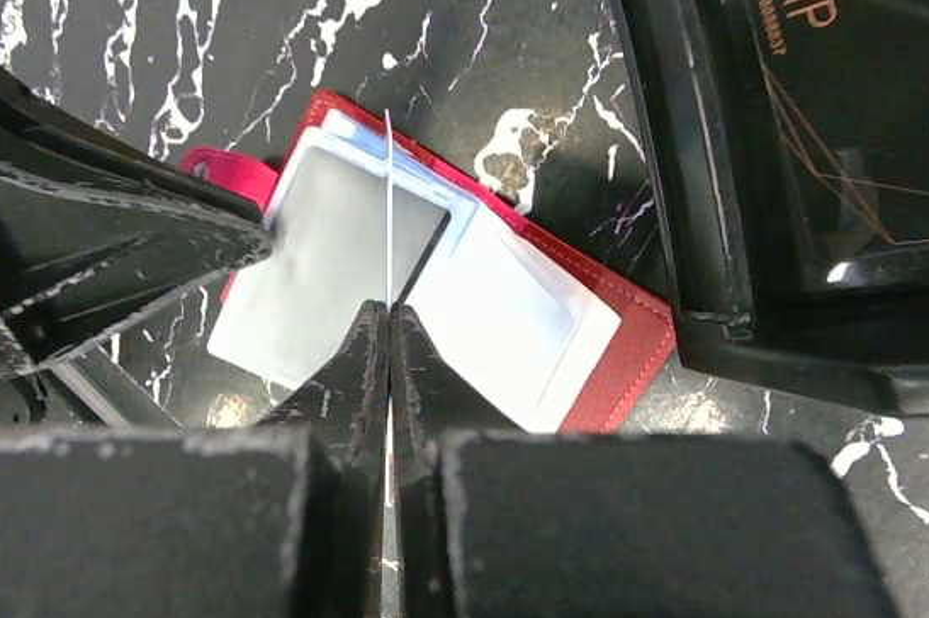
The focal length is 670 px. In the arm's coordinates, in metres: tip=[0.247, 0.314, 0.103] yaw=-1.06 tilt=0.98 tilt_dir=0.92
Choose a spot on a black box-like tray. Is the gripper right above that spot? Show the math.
Black box-like tray: at (664, 165)
Where the gripper would land: (530, 294)
Gap right in the image ≈ 0.049 m
Gap up in the image ≈ 0.038 m
Image right, in the arm's axes = (cos(yaw), sin(yaw)) = (cos(-1.06), sin(-1.06)) = (0.489, -0.872)
Image up, in the arm's axes = (-sin(yaw), cos(yaw)) = (0.872, 0.489)
Move = gap right × image right + gap up × image up = 0.049 × (0.489, -0.872) + 0.038 × (0.872, 0.489) = (0.057, -0.024) m
Target = tip + move = (0.247, 0.314) + (0.057, -0.024) = (0.304, 0.290) m
Length of the move = √(0.057² + (-0.024)²) = 0.062 m
Lined up (within 0.02 m)? 0.062 ≥ 0.02, so no
